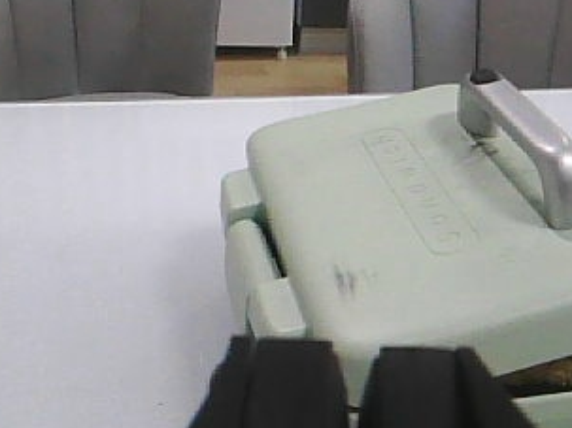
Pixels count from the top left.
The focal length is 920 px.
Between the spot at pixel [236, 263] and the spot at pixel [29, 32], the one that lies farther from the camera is the spot at pixel [29, 32].
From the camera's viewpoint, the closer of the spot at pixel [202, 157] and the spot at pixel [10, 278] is the spot at pixel [10, 278].
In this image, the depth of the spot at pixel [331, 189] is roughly 20.7 inches.
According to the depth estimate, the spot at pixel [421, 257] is 17.9 inches from the camera.
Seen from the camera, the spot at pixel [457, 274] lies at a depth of 17.3 inches.
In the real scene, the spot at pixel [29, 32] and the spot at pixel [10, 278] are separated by 45.3 inches, point to point.
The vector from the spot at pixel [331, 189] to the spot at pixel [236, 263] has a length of 2.6 inches.
